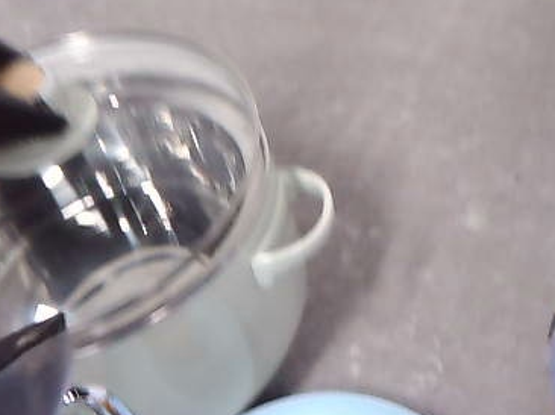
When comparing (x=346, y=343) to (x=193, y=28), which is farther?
(x=193, y=28)

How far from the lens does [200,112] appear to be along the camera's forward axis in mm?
455

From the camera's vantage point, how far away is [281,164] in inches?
23.43

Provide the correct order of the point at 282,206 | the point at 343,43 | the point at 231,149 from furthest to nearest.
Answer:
the point at 343,43
the point at 231,149
the point at 282,206

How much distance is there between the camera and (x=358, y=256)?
50.8cm

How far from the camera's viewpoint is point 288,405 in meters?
0.407

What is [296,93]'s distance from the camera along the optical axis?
664 mm

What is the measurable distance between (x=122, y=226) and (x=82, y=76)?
4.45 inches

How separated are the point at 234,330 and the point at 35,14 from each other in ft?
2.121

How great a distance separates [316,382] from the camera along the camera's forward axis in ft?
1.450

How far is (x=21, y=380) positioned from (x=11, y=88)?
286 millimetres

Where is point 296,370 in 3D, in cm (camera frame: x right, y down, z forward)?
(1.3, 10.7, 45.1)

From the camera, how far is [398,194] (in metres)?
0.545

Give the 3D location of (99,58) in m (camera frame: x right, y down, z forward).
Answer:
(-0.119, -0.100, 0.463)

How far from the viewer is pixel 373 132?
1.978 feet

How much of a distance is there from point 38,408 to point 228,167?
1.105 ft

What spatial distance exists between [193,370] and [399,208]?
0.237 m

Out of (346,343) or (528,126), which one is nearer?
(346,343)

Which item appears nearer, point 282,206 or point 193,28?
point 282,206

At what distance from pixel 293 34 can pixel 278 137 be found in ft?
0.547

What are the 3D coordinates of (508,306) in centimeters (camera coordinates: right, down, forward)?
(15.5, 6.7, 45.3)

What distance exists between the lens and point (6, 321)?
1.453 feet

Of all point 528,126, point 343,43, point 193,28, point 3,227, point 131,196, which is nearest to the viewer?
point 3,227
